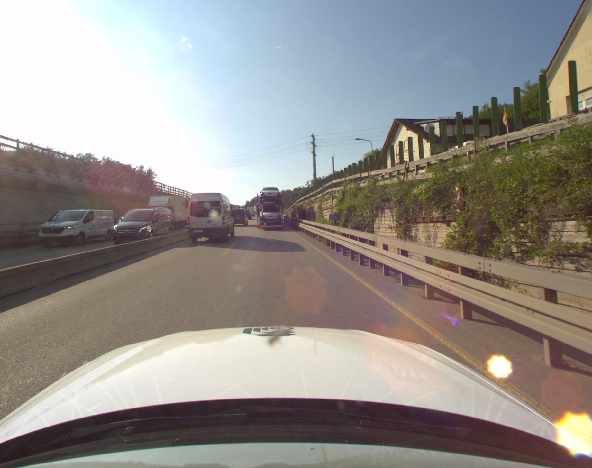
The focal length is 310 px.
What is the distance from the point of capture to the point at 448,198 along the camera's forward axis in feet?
25.0

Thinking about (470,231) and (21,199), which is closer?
(470,231)

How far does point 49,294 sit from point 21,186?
18.3 meters

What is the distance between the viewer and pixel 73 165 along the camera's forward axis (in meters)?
22.4

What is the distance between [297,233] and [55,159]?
18220 mm

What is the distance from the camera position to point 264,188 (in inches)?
1018

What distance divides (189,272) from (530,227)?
7086mm

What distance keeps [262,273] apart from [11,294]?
5.17m

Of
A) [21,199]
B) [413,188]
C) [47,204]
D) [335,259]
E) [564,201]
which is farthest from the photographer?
[47,204]

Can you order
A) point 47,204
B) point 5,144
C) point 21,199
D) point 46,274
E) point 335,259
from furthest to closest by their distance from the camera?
point 47,204, point 21,199, point 5,144, point 335,259, point 46,274

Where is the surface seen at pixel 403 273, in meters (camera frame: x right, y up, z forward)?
(2.14, -0.78, 6.75)

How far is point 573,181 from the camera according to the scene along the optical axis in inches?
194

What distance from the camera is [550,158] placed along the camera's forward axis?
494cm

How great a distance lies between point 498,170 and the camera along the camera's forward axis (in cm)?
578

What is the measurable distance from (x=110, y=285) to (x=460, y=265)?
6.54m

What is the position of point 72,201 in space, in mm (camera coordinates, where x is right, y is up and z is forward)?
(-18646, 2659, 23945)

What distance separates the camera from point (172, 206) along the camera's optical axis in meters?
29.7

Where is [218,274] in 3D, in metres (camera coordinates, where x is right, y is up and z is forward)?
(-1.96, -0.97, 7.67)

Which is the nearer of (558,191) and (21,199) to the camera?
(558,191)

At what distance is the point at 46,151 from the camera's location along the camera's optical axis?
63.7ft

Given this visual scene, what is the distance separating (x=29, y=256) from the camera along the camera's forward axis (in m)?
11.1

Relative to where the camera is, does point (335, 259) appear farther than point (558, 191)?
Yes

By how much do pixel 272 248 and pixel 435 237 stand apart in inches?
262
